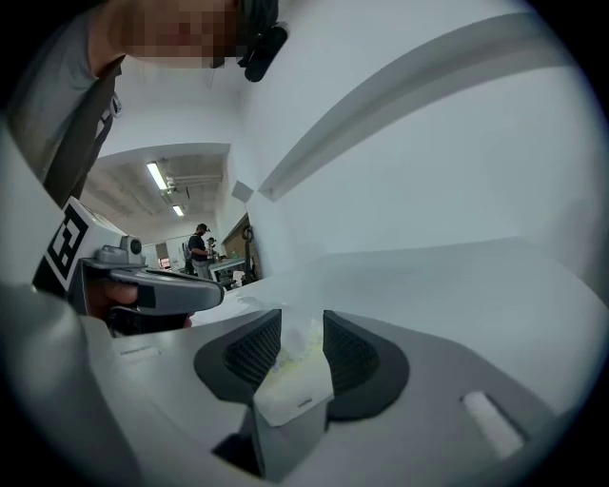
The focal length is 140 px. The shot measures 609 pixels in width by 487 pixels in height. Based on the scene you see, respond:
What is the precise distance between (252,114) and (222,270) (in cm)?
244.2

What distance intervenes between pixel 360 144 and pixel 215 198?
5517 mm

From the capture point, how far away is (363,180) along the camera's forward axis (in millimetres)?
710

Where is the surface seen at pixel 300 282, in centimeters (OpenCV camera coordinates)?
(-1.2, 17.7, 58.6)

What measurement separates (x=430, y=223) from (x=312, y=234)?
2.650 ft

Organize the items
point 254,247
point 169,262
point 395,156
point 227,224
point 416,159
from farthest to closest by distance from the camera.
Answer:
point 169,262 > point 227,224 > point 254,247 > point 395,156 > point 416,159

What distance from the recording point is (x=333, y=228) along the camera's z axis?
0.97 metres

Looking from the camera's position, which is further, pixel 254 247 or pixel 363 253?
pixel 254 247

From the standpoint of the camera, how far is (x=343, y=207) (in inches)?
33.92

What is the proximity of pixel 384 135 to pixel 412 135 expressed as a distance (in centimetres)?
13.4

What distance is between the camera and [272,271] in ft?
4.81

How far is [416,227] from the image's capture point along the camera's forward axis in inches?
21.78

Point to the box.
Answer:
(294,384)

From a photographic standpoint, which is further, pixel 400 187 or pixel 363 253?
pixel 363 253

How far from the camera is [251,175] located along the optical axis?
4.616 feet

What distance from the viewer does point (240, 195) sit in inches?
62.82

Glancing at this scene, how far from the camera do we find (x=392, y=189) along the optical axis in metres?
0.60

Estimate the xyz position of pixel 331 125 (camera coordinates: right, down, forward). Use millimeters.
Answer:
(164, -665, 688)
